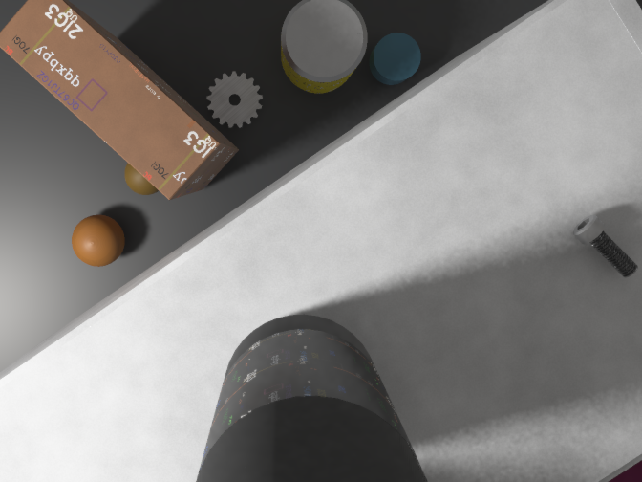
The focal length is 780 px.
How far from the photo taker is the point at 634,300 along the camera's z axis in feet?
1.464

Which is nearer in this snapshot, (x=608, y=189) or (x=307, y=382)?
(x=307, y=382)

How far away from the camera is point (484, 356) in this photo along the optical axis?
17.53 inches

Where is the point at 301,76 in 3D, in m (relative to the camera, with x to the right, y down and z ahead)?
(-0.017, -0.141, 0.667)

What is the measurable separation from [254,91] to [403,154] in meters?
0.360

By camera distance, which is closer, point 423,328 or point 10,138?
point 423,328

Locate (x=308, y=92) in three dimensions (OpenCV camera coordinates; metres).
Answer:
(-0.013, -0.148, 0.773)

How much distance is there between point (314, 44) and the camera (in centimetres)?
66.1

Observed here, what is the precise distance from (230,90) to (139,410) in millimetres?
403

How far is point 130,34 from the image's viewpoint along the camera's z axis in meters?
0.759

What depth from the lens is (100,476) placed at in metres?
0.441

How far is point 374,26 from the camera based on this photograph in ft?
2.526

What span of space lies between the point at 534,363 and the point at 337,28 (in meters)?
0.345

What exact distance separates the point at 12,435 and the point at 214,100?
41.4cm

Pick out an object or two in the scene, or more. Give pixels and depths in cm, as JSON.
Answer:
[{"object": "can", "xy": [322, 44], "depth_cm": 66.1}, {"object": "bolt", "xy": [604, 245], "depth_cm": 43.0}, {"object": "box", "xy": [117, 96], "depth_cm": 53.2}, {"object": "gear", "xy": [229, 90], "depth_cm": 75.9}]

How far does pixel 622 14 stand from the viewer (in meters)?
0.430

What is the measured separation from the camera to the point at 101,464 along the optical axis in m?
0.441
